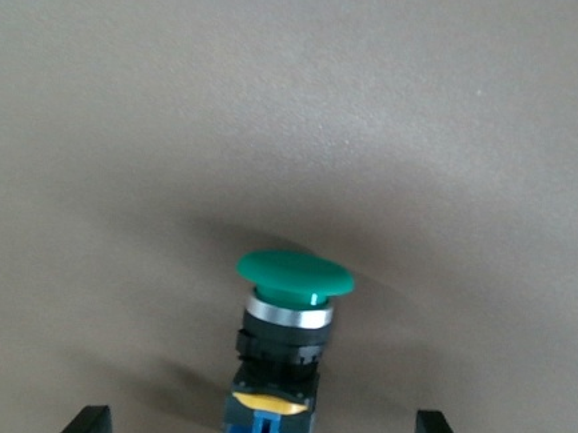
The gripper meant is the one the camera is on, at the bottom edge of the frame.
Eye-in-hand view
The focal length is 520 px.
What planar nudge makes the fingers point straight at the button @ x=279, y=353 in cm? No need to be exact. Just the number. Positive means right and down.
[0, -2]
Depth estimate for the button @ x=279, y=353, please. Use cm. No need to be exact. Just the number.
16
